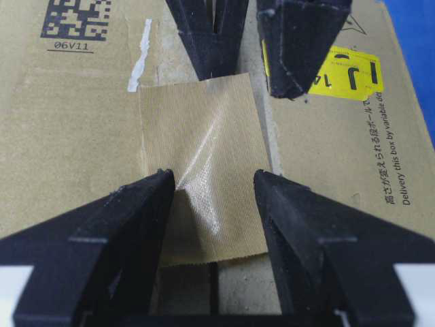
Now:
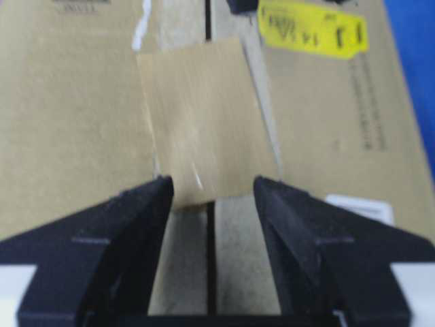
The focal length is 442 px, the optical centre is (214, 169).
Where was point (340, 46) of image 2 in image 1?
[353, 87]
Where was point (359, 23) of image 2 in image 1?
[373, 63]
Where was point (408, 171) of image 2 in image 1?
out of view
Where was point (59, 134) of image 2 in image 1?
[43, 187]
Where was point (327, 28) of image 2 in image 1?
[338, 69]
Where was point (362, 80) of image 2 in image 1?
[379, 124]
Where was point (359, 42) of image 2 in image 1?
[374, 83]
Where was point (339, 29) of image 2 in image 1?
[351, 69]
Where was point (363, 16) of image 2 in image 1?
[376, 55]
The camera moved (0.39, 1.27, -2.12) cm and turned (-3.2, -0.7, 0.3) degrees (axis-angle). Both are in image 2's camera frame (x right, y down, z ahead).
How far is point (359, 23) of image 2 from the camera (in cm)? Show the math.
In image 1: (373, 63)
Lens distortion: small
With the camera's turn undone = (373, 63) rotated by (3.2, 0.7, -0.3) degrees = (381, 35)
Disparity in x = 381 - 359 = 22 px
Pixels from centre = 381 - 214 = 167 px
Depth = (focal length * move right - pixels from centre * move ahead) / disparity = (442 * 0.39 - 167 * (-2.12)) / 22 = (172.38 - (-354.04)) / 22 = 526.42 / 22 = 23.9 cm
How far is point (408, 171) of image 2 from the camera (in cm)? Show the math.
In image 1: out of view, so can't triangulate
Estimated depth ~ 20.3 cm
